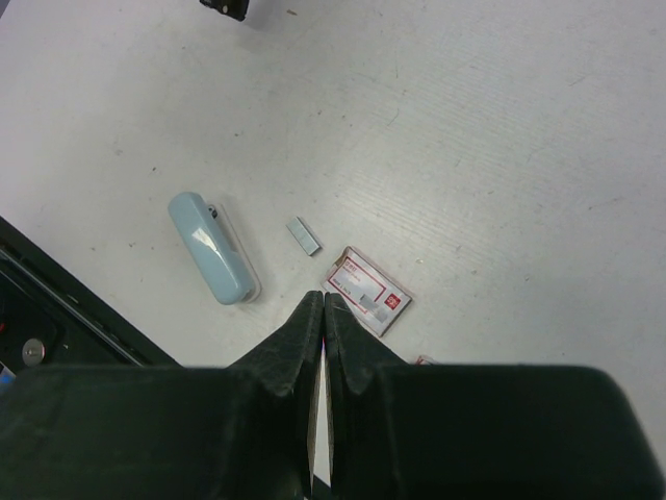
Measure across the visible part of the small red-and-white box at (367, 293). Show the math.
Actual size ≈ 6.6 cm
Endpoints: (333, 265), (396, 317)
Apparent size = sqrt((396 - 333)^2 + (317 - 265)^2) = 82 px
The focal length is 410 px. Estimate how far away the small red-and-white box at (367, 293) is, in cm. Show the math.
Depth = focal length * actual size / apparent size = 410 * 6.6 / 82 = 33.0 cm
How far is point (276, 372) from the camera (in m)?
0.076
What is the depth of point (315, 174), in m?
0.366
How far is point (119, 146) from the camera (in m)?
0.437
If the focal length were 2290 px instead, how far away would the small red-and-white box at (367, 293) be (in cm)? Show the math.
Depth = focal length * actual size / apparent size = 2290 * 6.6 / 82 = 184.3 cm
